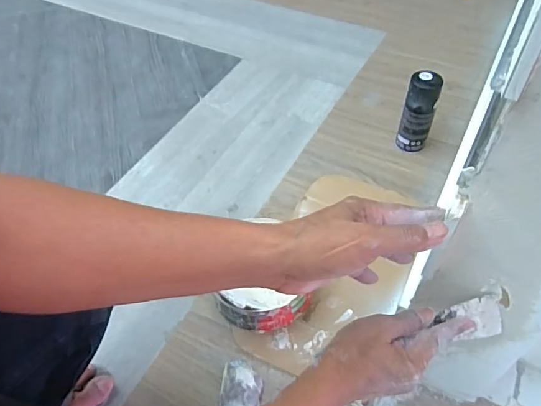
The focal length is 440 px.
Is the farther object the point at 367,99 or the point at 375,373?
the point at 367,99

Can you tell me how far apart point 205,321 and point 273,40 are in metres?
0.84

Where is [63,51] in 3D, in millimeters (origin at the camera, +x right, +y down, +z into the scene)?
(-571, -417, 1265)

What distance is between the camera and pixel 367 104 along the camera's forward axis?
106.1 cm

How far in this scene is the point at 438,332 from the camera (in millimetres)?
419

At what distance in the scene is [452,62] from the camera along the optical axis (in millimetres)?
1169

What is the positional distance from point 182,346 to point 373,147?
57.7 centimetres

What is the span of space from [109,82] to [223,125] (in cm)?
37.3

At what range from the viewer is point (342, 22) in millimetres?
1295

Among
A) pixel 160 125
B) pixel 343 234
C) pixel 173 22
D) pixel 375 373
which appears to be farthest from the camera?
pixel 173 22

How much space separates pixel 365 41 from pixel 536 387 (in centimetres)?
93.0

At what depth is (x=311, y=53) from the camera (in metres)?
1.20

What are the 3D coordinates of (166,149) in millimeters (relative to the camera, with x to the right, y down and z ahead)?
(-229, -117, 989)

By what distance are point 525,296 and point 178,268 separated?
0.32 metres

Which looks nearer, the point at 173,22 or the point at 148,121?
the point at 148,121

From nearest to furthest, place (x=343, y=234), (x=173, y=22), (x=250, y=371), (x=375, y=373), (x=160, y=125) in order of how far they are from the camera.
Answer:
(x=343, y=234) < (x=375, y=373) < (x=250, y=371) < (x=160, y=125) < (x=173, y=22)

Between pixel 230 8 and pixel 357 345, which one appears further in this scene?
pixel 230 8

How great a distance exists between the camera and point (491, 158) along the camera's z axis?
324 millimetres

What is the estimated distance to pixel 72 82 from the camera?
1.24 meters

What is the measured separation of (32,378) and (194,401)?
1.060 ft

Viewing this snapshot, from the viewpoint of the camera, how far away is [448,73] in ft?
3.73

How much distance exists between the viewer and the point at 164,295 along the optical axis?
1.118 ft

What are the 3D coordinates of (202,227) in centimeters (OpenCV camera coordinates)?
(-5.0, 1.9, 32.5)
